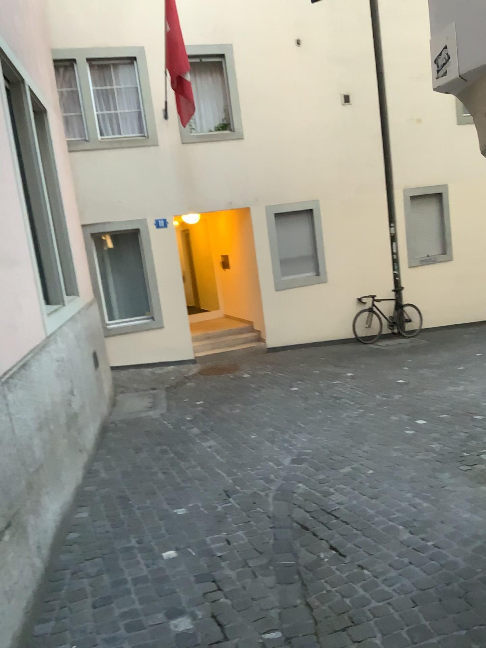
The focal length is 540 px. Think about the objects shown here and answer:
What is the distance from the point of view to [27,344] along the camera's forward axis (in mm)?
3400

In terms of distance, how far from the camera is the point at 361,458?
4.25 m

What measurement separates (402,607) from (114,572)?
4.94ft

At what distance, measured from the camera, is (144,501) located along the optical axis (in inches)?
151

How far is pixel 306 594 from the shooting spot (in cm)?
257

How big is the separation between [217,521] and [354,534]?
0.88 m

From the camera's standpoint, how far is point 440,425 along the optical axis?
482 cm

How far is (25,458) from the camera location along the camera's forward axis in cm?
297

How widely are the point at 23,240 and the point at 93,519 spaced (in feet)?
6.44

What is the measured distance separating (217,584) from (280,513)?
2.66 ft

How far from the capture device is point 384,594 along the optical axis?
2459 millimetres

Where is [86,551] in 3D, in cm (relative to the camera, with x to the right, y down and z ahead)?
(-91, 137, 316)

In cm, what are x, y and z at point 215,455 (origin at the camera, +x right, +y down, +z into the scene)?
(-23, 120, 468)

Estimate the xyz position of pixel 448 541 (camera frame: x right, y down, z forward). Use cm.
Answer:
(107, 117, 281)

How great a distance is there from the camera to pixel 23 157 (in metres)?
4.91

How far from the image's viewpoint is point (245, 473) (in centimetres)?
421
